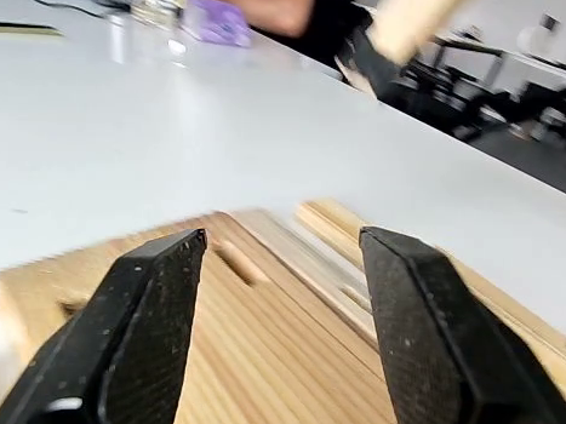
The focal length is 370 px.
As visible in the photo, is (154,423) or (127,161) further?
(127,161)

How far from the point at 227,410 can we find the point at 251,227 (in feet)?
0.414

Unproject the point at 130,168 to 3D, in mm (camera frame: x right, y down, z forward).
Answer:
(-131, -37, 312)

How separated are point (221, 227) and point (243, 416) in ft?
0.398

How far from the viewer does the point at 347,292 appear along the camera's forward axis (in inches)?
8.96

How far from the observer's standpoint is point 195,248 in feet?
0.312

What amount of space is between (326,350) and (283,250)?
0.076 m

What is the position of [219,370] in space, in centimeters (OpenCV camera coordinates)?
(-2.8, 7.0, 16.1)

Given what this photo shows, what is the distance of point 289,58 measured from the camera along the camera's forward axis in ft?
2.725

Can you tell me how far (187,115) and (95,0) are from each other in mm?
521

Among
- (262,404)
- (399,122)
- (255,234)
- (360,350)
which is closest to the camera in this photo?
(262,404)

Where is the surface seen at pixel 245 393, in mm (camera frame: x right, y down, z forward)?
(-16, 77, 156)

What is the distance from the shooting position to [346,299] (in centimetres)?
22.1

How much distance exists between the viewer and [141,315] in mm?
61

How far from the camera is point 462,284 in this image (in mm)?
67

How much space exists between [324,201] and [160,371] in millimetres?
261

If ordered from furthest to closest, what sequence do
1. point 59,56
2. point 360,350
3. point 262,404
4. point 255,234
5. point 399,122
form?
point 399,122 → point 59,56 → point 255,234 → point 360,350 → point 262,404

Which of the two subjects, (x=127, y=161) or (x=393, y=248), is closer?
(x=393, y=248)

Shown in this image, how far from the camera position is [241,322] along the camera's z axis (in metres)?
0.185

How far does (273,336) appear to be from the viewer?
18.4cm

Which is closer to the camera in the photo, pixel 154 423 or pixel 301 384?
pixel 154 423

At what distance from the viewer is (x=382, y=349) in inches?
3.35

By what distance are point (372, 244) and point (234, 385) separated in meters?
0.104
